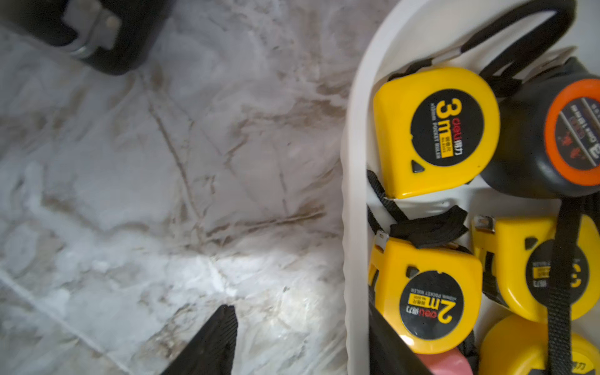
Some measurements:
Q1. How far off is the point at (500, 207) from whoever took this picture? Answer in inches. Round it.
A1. 5 inches, roughly.

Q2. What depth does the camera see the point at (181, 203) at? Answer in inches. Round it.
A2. The depth is 5 inches.

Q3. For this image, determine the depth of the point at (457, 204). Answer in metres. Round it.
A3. The camera is 0.13 metres from the point at (457, 204).

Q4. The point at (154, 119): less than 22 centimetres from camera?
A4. yes

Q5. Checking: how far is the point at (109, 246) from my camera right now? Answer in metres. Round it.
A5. Estimated at 0.14 metres.

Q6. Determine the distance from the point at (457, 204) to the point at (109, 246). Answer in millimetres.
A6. Roughly 223 millimetres in a straight line.

